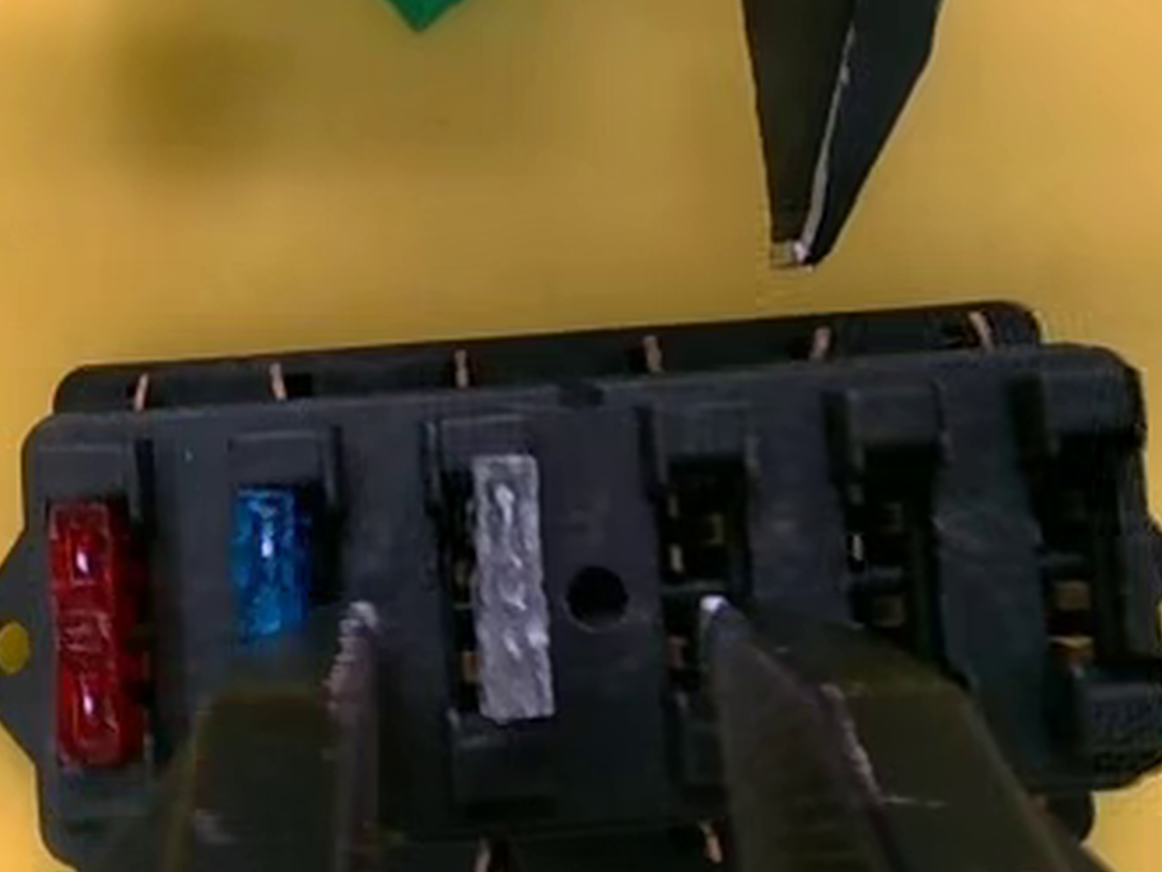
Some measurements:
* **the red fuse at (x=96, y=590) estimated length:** 0.02 metres.
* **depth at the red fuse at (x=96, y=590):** 0.11 metres.
